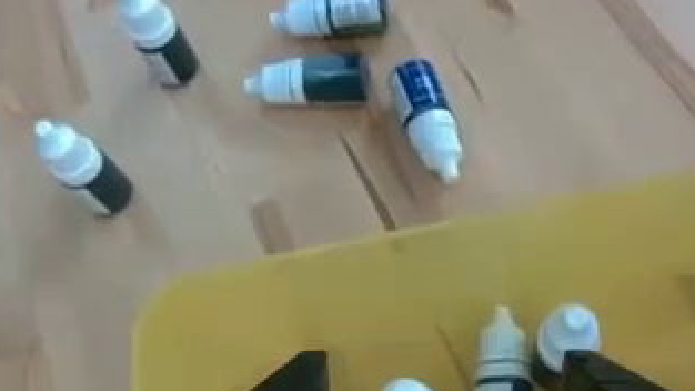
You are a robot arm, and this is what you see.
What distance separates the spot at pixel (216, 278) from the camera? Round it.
approximately 0.20 m
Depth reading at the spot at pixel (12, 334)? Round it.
approximately 0.27 m
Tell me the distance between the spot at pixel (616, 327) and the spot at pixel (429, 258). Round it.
approximately 0.07 m
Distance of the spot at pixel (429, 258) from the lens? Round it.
approximately 0.25 m
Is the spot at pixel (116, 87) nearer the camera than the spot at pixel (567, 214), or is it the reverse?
the spot at pixel (567, 214)
